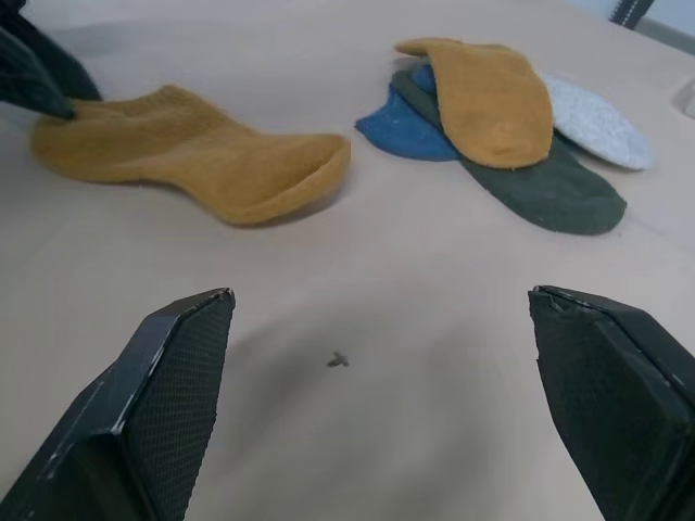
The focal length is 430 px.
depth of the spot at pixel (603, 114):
30.2 centimetres
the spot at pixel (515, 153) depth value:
26.3 centimetres
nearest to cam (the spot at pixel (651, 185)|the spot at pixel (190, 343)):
the spot at pixel (190, 343)
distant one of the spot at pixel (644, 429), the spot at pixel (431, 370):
the spot at pixel (431, 370)
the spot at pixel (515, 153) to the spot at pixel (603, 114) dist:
9.7 centimetres
